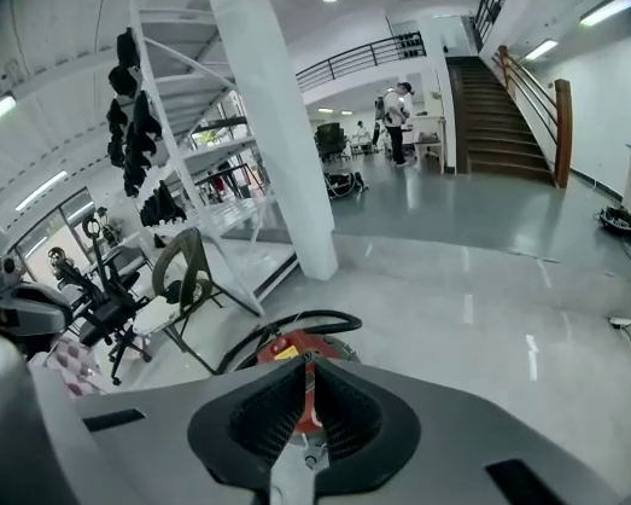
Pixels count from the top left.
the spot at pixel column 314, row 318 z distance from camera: 103.9 cm
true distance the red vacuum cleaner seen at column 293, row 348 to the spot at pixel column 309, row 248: 83.8 cm
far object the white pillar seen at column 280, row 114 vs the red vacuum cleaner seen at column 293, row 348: the white pillar
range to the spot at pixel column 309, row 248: 123.5 cm
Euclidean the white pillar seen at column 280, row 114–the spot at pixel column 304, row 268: 101.1 cm
